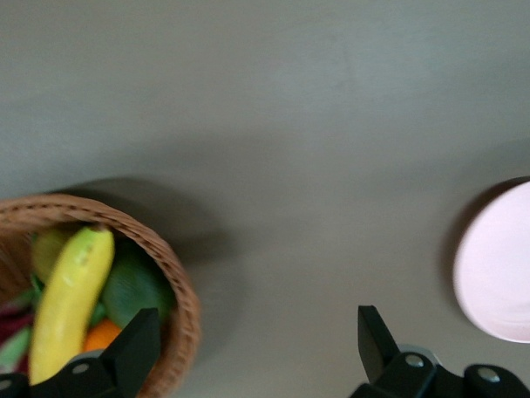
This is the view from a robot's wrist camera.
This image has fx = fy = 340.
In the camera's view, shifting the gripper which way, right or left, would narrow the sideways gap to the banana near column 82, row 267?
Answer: left
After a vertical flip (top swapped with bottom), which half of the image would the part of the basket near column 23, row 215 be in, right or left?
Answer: left
